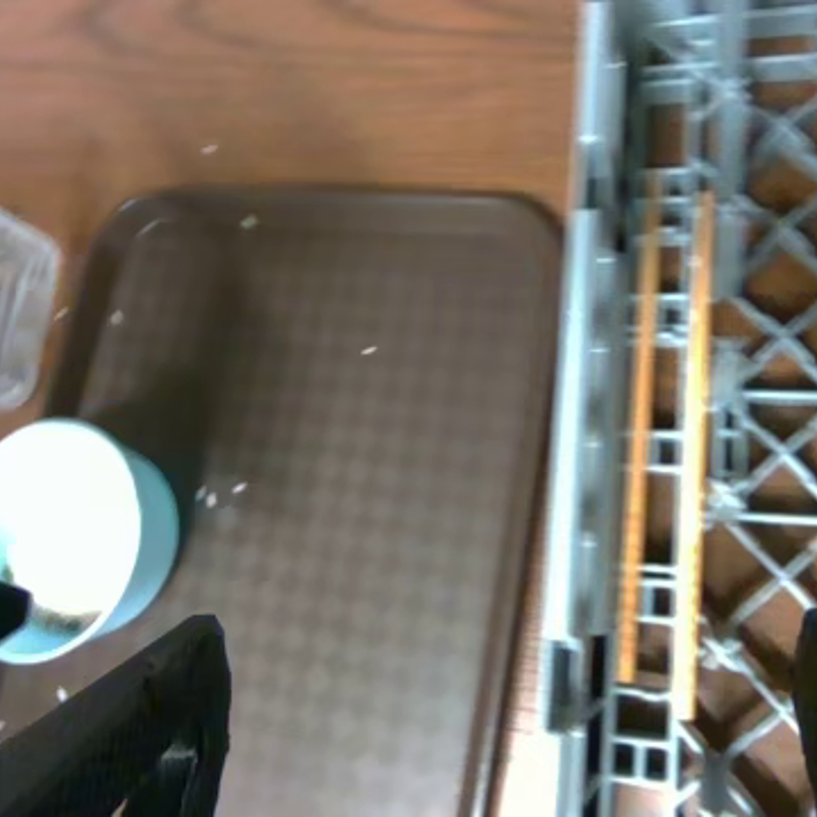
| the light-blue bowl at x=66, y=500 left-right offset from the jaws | 0.253 metres to the left |
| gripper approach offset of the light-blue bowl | 0.275 metres |
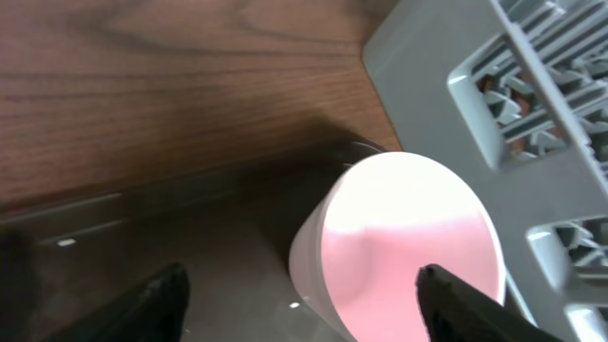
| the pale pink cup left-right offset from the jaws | 0.046 metres to the right |
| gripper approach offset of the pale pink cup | 0.052 metres |
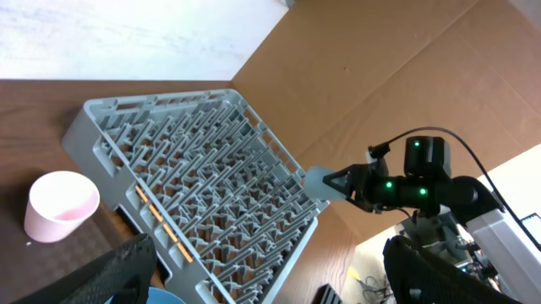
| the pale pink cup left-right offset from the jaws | 0.294 metres to the left |
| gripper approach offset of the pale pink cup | 0.248 metres |
